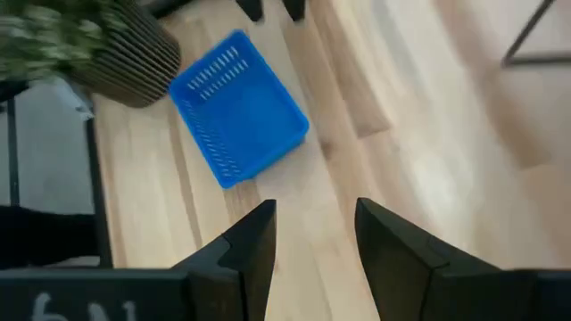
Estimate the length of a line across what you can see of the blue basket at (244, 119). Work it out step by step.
Actual size ≈ 16.2 cm
Edges: (199, 60), (271, 163)
Apparent size = √((271 − 199)² + (163 − 60)²) = 126 px
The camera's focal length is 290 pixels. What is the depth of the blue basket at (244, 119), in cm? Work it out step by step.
Distance = focal length × actual size / apparent size = 290 × 16.2 / 126 = 37.3 cm
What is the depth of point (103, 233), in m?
0.415
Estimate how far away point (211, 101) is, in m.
0.411
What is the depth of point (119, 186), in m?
0.425
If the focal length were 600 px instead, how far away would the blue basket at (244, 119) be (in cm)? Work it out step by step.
Distance = focal length × actual size / apparent size = 600 × 16.2 / 126 = 77.1 cm
